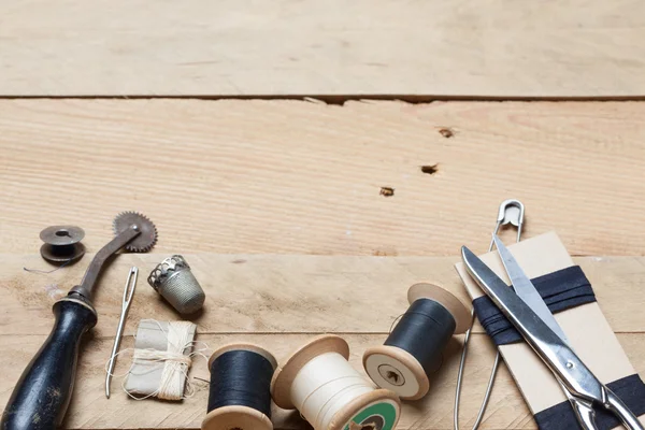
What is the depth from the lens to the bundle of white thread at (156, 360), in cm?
77.9
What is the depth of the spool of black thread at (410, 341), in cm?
77.1
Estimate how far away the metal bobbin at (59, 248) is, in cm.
81.5
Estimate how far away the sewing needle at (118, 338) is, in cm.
79.8
